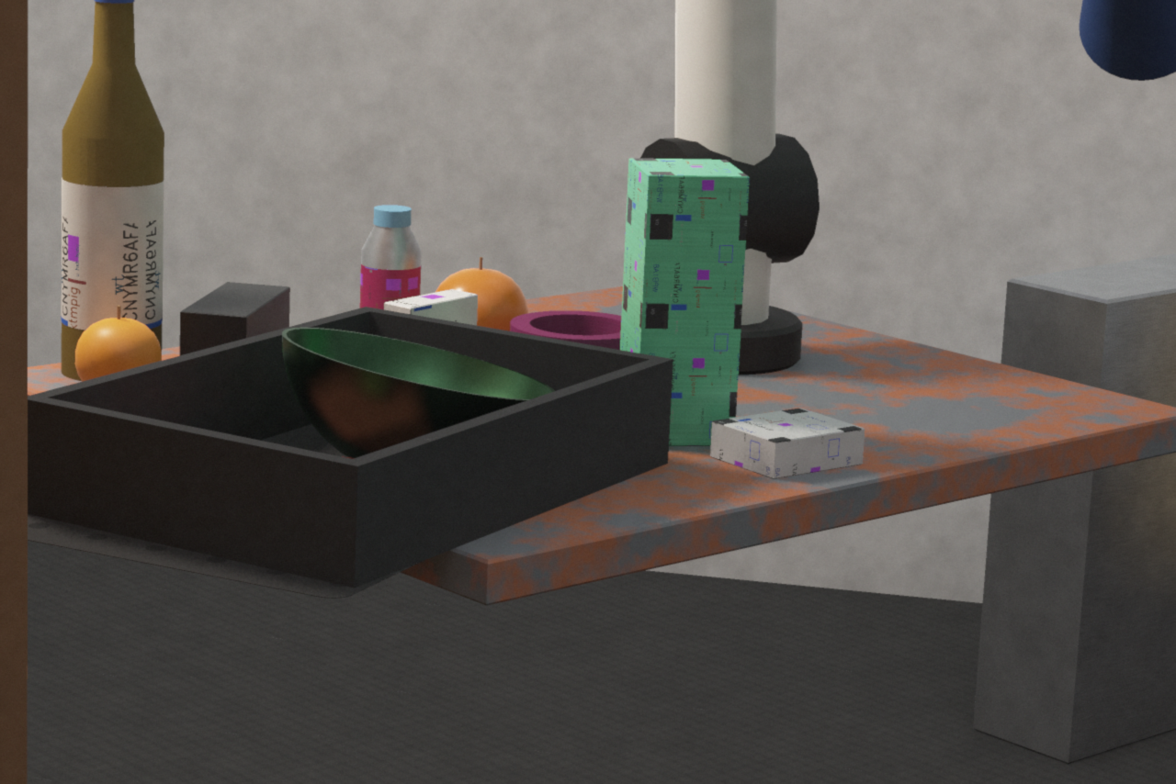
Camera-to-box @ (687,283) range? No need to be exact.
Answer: about 2.1 meters
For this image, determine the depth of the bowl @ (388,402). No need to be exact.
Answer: about 2.0 meters
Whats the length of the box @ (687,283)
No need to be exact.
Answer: about 0.2 meters
